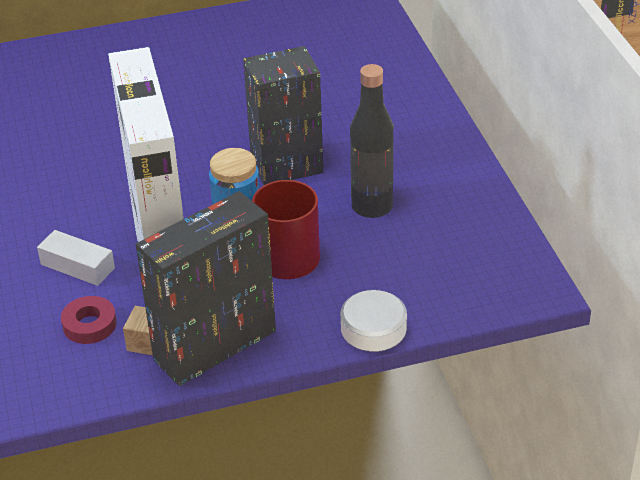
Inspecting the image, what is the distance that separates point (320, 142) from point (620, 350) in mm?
530

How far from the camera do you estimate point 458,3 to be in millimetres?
2394

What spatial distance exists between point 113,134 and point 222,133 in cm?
16.9

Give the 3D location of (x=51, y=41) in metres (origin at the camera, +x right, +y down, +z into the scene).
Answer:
(-0.453, -0.335, 2.321)

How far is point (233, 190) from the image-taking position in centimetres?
182.3

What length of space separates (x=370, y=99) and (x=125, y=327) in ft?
1.455

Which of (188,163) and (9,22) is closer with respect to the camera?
(188,163)

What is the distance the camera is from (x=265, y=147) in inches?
77.46

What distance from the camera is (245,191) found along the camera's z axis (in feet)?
6.004

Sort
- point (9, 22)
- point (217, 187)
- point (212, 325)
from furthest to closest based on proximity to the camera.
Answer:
point (9, 22), point (217, 187), point (212, 325)

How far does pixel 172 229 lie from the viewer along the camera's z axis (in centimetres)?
163.9

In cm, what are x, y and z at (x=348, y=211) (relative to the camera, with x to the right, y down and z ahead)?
(4.1, -4.1, 196.5)

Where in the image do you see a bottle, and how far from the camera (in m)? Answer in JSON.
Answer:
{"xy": [372, 148], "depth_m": 1.872}

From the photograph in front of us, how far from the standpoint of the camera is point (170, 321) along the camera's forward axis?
1.644 metres

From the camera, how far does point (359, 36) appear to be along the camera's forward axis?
2306 millimetres

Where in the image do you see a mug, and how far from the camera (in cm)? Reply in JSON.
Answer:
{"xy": [294, 235], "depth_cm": 181.2}

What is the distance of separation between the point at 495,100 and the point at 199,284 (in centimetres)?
84.7

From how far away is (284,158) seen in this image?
1.991m
